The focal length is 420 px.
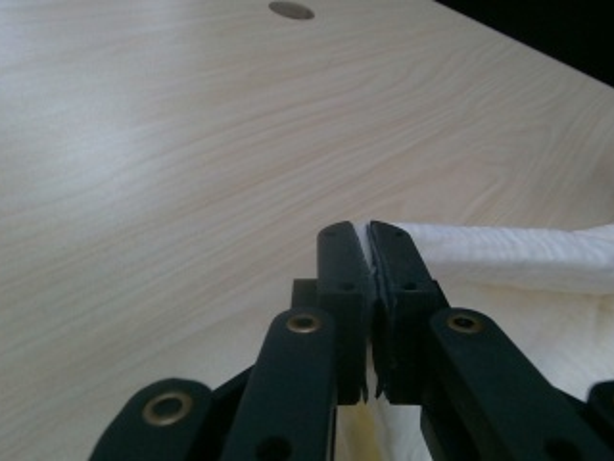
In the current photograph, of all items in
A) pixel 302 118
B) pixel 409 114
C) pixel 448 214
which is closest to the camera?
pixel 448 214

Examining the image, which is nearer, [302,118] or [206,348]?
[206,348]

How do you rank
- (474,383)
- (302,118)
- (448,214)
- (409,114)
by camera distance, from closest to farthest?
(474,383)
(448,214)
(302,118)
(409,114)

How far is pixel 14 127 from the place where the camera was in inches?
9.18

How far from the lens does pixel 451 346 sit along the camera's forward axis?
0.211ft

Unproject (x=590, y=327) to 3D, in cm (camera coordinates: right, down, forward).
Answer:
(14.3, 4.9, 20.4)

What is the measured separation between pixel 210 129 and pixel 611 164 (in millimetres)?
327

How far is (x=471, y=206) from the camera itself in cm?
26.2

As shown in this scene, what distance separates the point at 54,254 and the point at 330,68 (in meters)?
0.266

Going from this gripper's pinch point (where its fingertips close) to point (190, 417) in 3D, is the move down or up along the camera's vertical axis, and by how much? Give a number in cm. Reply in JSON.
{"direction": "down", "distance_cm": 1.8}

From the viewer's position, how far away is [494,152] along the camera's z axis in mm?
314

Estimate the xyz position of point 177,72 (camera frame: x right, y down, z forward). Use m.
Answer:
(-0.094, -0.116, 0.306)

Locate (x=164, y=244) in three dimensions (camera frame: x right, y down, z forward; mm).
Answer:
(-67, 7, 197)

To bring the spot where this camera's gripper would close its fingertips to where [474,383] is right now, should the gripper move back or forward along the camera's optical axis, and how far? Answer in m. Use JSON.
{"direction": "back", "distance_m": 0.057}

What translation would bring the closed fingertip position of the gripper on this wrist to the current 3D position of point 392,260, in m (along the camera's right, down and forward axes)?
(0.005, -0.001, -0.024)

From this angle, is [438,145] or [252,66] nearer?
[438,145]

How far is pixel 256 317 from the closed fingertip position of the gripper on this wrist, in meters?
0.081

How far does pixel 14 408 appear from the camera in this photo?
5.53 inches

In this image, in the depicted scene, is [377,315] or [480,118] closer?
[377,315]

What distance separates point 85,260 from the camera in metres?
0.184

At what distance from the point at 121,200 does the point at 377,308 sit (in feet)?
0.549

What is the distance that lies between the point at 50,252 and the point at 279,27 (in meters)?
0.307

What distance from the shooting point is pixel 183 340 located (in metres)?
0.167

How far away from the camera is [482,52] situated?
464mm

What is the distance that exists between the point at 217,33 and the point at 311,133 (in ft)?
0.504

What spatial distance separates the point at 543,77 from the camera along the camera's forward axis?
44.8 cm

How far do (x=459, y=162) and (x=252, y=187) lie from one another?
155mm
